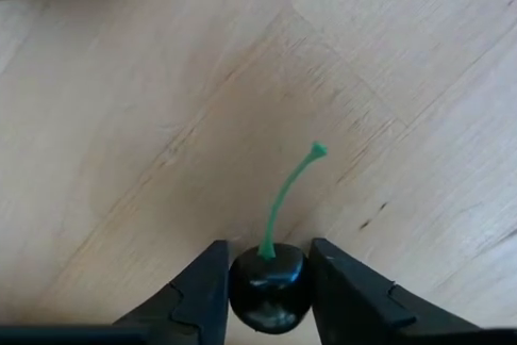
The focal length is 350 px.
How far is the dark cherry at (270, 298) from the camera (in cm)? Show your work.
True span ~ 2.2 cm
Edge pixels: (270, 258), (270, 333)
Span in the image = 333 - 258 = 75 px
Distance from the camera = focal length * true span / span in the image = 350 * 2.2 / 75 = 10.3 cm
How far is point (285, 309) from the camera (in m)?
0.10
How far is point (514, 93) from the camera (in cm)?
9.3
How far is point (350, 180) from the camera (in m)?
0.10
